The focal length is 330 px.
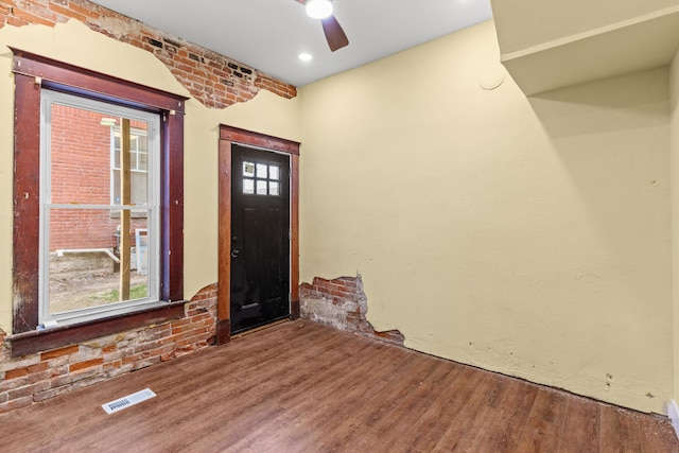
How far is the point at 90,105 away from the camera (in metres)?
2.71

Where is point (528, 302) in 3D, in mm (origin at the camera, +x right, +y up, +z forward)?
(1527, -616, 2699)

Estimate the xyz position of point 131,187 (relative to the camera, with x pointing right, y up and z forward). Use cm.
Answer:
(-190, 36, 305)

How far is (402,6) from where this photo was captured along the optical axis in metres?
2.65

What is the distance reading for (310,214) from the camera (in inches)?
167

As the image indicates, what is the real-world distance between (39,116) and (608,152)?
4042 millimetres

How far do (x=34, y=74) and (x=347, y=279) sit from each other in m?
3.18

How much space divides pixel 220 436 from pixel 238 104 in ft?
10.1

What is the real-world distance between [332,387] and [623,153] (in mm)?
2693

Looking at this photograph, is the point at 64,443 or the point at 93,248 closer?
the point at 64,443

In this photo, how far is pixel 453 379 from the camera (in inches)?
109

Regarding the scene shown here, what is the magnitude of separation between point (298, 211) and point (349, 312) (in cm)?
143

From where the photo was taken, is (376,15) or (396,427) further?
(376,15)

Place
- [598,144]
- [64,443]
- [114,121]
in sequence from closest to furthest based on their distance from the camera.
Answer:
[64,443] < [598,144] < [114,121]

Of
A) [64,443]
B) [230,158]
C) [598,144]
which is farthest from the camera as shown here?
[230,158]

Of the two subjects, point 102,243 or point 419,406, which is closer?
point 419,406

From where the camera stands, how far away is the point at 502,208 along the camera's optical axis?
2803 millimetres

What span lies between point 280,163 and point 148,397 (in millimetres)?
2735

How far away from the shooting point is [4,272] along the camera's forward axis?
2260 mm

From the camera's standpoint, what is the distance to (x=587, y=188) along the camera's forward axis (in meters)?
2.44

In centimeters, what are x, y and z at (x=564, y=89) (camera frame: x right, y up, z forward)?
(168, 102, 249)

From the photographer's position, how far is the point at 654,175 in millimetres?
2225

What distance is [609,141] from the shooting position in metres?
2.35
